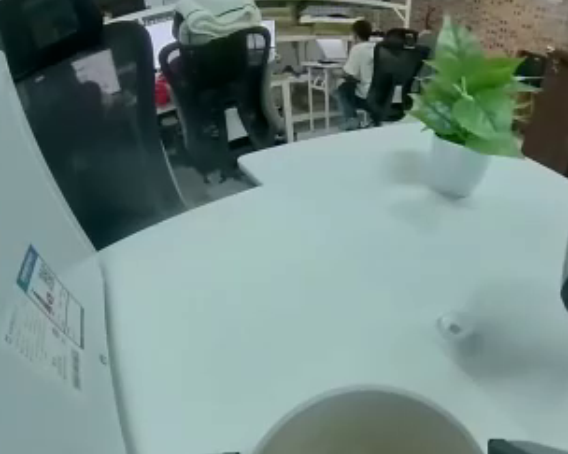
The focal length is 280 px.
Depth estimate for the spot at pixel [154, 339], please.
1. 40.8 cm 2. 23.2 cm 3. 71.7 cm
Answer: 2.
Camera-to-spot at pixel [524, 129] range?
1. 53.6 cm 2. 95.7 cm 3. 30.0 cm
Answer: 2.
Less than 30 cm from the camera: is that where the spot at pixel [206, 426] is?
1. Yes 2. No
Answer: 1.
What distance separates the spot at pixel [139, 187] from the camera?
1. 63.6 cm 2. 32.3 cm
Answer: 1.
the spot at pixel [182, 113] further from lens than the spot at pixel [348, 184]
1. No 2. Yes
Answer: 2.
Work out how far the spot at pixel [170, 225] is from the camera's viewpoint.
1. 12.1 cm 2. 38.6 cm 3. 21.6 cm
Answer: 2.
